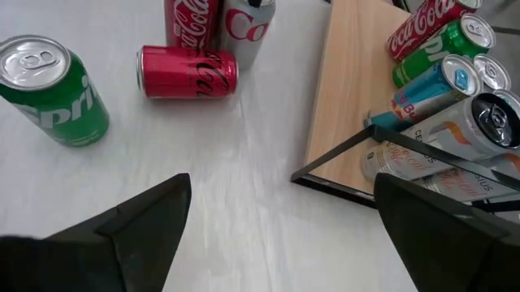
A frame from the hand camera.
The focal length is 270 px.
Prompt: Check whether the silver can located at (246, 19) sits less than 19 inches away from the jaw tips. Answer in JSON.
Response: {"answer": true}

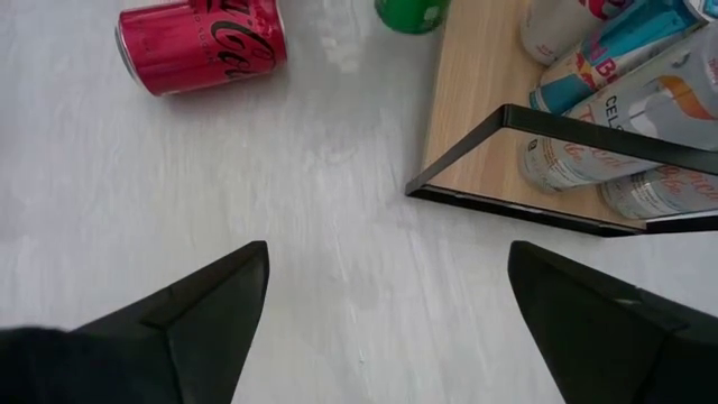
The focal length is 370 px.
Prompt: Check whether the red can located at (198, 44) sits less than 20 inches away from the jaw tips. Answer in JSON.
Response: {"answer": true}

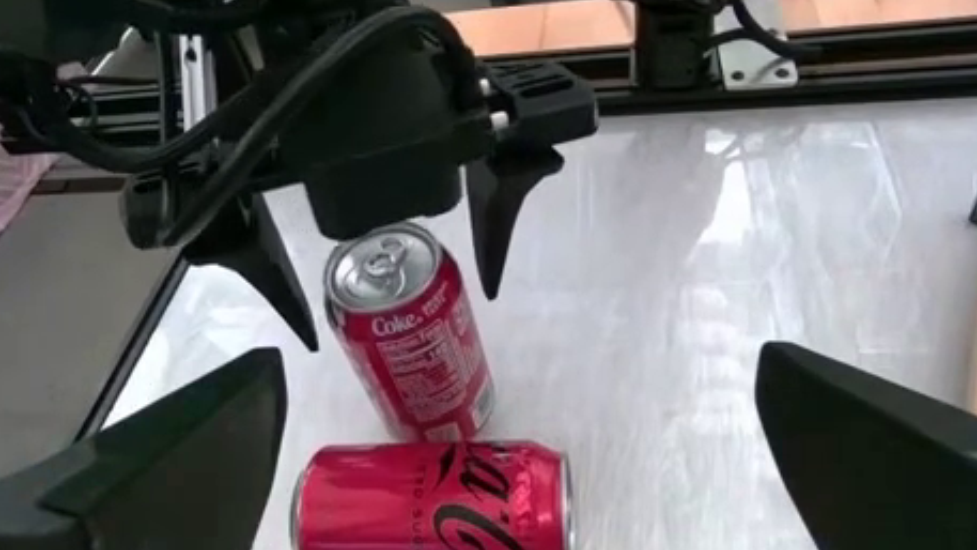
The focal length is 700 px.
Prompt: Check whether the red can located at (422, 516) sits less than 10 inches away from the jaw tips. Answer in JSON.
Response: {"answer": true}

